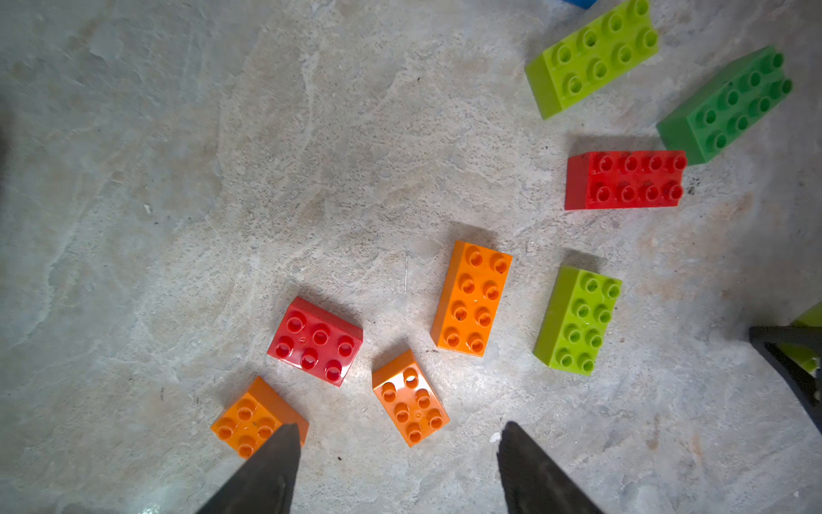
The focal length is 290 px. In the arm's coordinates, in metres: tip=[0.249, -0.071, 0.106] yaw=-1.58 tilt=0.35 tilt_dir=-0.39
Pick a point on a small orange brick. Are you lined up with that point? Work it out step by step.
Small orange brick: pixel (403, 391)
Spot straight below the gripper: (381, 329)
Gap right in the picture ≈ 0.012 m
Gap up in the picture ≈ -0.032 m
Picture right, in the arm's axes = (cos(yaw), sin(yaw)) = (cos(-1.58), sin(-1.58)) = (-0.009, -1.000)
Picture up, in the arm's axes = (-sin(yaw), cos(yaw)) = (1.000, -0.009)
Move = gap right * picture right + gap up * picture up = 0.012 * (-0.009, -1.000) + (-0.032) * (1.000, -0.009) = (-0.032, -0.012) m
Target = tip + move = (0.249, -0.071) + (-0.032, -0.012) = (0.217, -0.083) m
Distance to move = sqrt((-0.032)^2 + (-0.012)^2) = 0.034 m
Lined up (within 0.02 m)? 0.034 >= 0.02, so no
